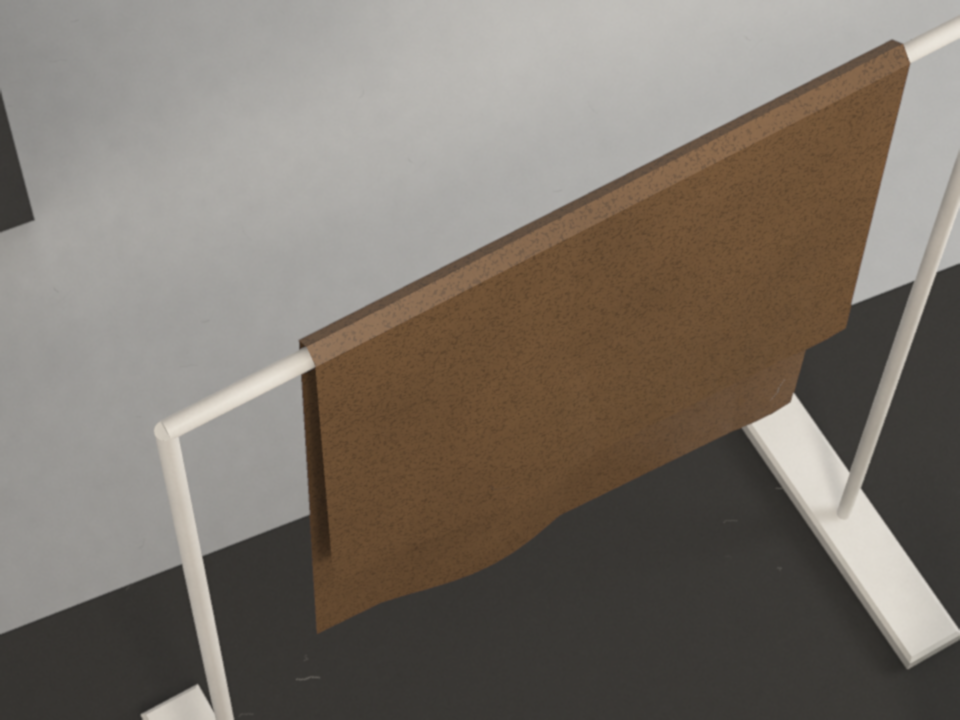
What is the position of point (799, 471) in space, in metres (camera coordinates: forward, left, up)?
(1.359, -0.157, -0.055)

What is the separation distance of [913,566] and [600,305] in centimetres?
44.0

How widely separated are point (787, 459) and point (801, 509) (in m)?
0.026

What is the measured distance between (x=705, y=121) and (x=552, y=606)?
89.5 cm

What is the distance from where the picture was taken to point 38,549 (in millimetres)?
2000

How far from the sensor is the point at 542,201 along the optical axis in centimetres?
213.3

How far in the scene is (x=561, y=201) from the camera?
2.134m

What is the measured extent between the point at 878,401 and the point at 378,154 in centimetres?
97.1

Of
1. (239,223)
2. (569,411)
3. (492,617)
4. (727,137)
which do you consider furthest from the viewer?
(239,223)

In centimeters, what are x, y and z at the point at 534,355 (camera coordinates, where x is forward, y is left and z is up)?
(95.4, -1.9, 0.2)

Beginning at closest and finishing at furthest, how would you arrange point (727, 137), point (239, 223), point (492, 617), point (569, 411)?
point (727, 137), point (569, 411), point (492, 617), point (239, 223)

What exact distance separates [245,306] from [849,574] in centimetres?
84.4

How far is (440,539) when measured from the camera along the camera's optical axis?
1102 mm

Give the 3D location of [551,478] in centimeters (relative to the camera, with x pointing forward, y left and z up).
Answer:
(105.4, -2.7, -4.5)

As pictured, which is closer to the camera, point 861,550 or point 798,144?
point 798,144

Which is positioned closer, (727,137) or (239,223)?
(727,137)

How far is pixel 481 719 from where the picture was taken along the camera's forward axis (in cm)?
131.3

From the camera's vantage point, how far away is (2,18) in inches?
86.56

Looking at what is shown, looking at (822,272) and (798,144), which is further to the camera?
(822,272)

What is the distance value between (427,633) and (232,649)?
9.4cm

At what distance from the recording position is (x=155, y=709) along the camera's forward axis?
130.0 cm

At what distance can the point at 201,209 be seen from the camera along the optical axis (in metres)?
2.125

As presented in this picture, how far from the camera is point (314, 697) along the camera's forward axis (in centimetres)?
131.6
